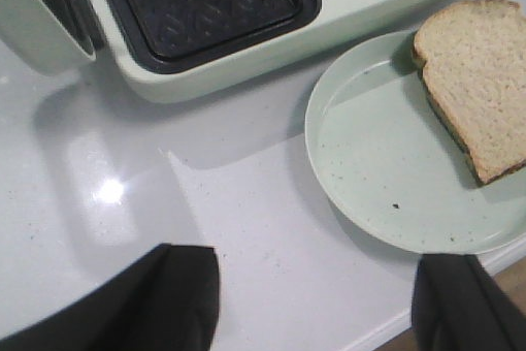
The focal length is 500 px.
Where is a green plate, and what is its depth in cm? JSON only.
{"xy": [387, 162], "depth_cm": 37.3}
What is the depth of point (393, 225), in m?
0.348
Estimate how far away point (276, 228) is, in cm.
34.9
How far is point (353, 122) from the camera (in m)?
0.387
